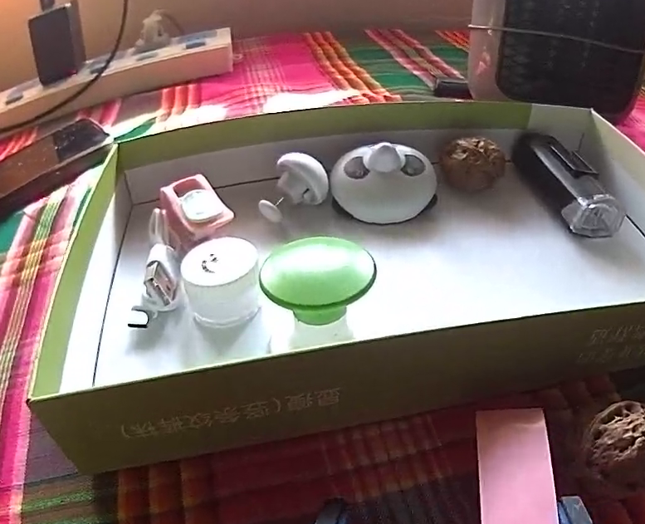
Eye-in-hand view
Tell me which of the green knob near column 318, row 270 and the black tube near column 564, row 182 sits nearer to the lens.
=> The green knob
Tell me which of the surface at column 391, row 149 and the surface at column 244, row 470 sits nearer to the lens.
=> The surface at column 244, row 470
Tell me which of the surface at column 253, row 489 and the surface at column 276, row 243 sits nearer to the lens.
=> The surface at column 253, row 489
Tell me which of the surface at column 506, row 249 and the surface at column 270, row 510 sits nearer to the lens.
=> The surface at column 270, row 510
